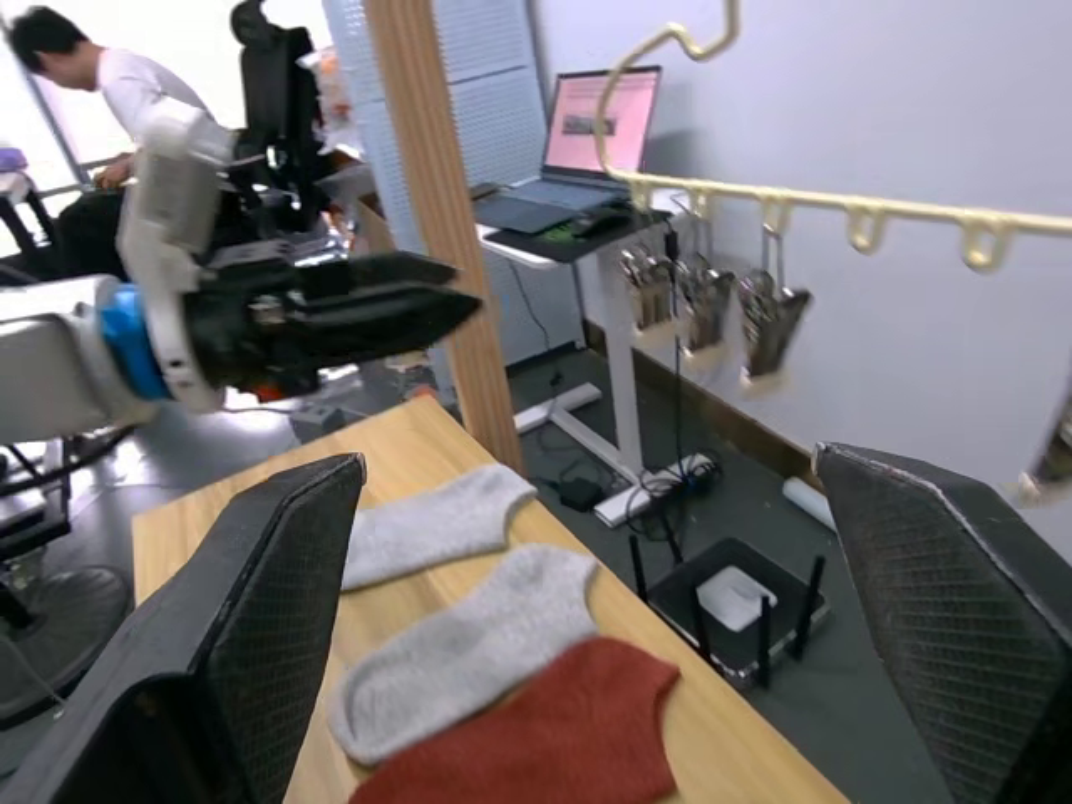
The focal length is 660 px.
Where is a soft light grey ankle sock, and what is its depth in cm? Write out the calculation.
Pixel: (444, 669)
Opposite edges: (335, 737), (595, 564)
Span in the image = sqrt((595 - 335)^2 + (737 - 564)^2) = 312 px
Real span ≈ 18.8 cm
Distance from the camera = focal length * real span / span in the image = 660 * 18.8 / 312 = 39.8 cm
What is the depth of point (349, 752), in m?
0.353
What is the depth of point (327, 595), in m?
0.087
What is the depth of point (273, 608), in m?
0.071
